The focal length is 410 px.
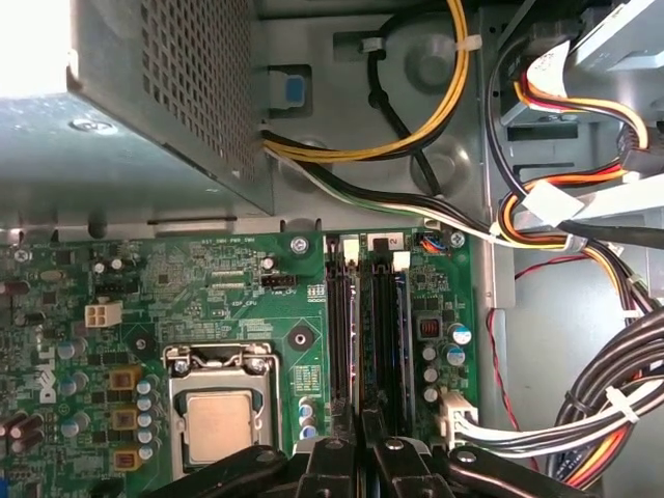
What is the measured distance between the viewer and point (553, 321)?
20.1 centimetres

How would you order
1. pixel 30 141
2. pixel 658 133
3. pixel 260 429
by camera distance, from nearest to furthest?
pixel 30 141 < pixel 658 133 < pixel 260 429

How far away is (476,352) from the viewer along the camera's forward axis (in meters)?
0.194

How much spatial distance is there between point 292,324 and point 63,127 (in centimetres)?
13.9

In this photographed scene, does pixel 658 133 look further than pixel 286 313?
No

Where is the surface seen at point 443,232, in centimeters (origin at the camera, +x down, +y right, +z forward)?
(-1.0, 5.1, 18.7)

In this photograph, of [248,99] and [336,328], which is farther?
[336,328]

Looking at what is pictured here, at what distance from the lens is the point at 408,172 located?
0.648 feet

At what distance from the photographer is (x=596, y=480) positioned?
5.44 inches

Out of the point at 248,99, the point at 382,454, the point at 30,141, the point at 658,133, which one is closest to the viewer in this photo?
the point at 30,141

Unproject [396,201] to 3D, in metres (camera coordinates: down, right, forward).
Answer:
(-0.024, 0.030, 0.187)

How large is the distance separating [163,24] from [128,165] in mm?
30

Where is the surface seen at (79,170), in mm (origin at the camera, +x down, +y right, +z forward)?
(-19, -58, 94)

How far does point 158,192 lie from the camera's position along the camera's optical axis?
0.412 ft

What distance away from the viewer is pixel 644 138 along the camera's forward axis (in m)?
0.113

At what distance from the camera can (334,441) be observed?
110 millimetres

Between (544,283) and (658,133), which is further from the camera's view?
(544,283)

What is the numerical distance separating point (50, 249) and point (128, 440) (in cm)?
9.7

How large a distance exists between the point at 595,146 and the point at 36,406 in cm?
29.2

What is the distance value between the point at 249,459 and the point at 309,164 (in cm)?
12.2

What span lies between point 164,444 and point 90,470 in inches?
1.55

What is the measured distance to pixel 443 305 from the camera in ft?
0.618

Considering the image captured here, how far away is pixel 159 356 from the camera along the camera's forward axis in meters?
0.191
